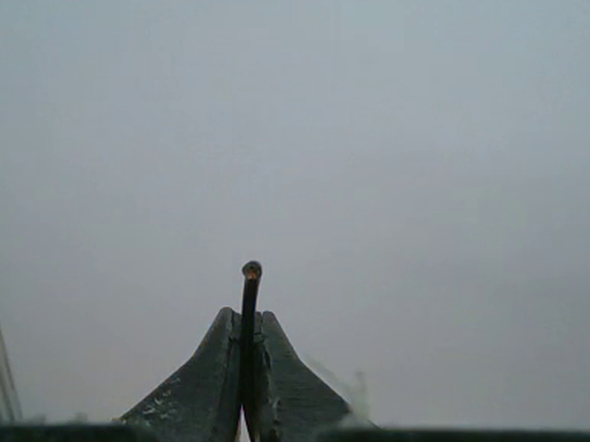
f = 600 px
What depth would a depth sensor at the camera report for point 211,293? Use cm. -> Roughly 66.0 cm.
How far does the camera sit from point 569,252? Use cm. -> Roughly 46.7 cm.
How far into the scene is point 567,98, counting from the camera? Use cm. -> Roughly 43.6 cm.
is point 56,137 more distant from the lens than point 298,154 -> Yes.
What distance is point 575,372 from the camera at? Use cm. -> Roughly 49.5 cm.
How far into the scene is point 426,3, counting from the camera? Use cm. -> Roughly 46.0 cm.
Straight-line distance, point 569,252 to point 56,137? Use cm. -> Roughly 56.0 cm.
Say how far point 426,3 is from point 575,372. Use cm. -> Roughly 31.6 cm.
